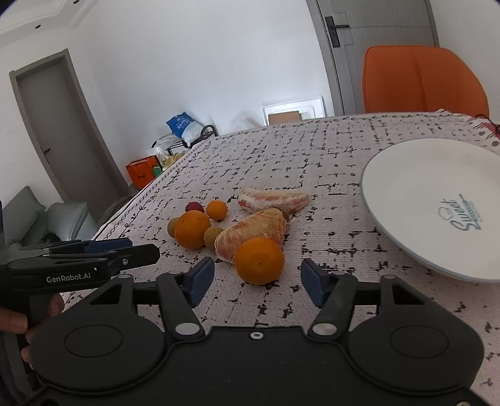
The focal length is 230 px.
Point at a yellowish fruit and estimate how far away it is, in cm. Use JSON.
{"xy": [211, 234], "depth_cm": 21.6}
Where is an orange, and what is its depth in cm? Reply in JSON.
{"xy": [259, 258], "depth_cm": 17.0}
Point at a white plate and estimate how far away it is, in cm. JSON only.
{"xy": [431, 193], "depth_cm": 19.1}
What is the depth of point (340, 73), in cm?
133.2
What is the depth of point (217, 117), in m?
1.856
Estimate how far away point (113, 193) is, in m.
2.436
